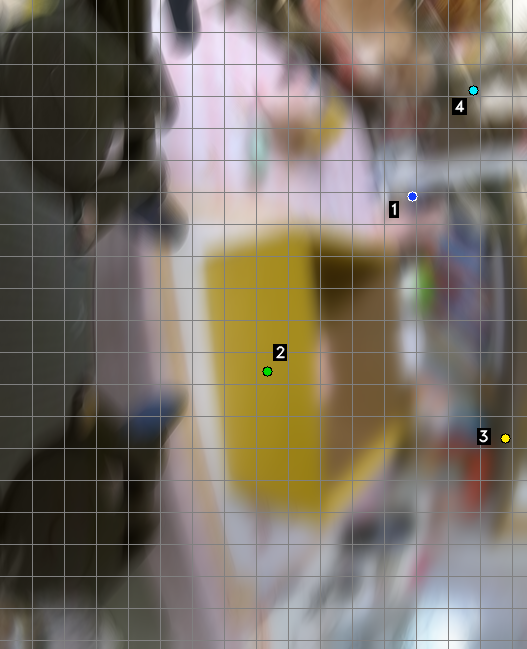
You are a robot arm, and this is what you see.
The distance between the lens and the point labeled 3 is 67 cm.
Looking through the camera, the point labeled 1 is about 68 cm away.
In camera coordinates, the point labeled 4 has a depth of 54 cm.
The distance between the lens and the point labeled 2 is 25 cm.
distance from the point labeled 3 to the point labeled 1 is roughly 71 cm
